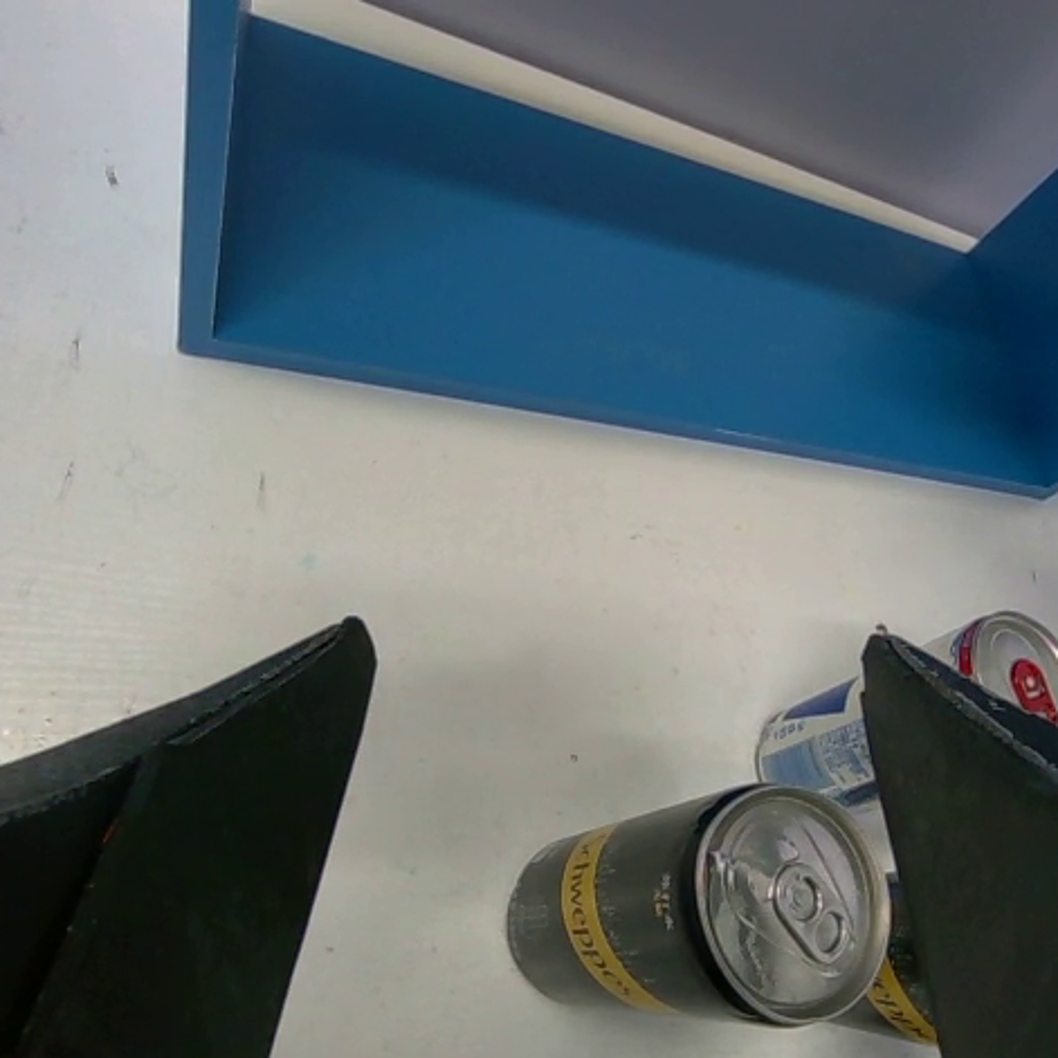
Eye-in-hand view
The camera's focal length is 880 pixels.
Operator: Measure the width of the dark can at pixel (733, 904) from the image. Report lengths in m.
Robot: About 0.053 m
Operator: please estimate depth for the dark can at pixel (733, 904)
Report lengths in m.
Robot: About 0.203 m
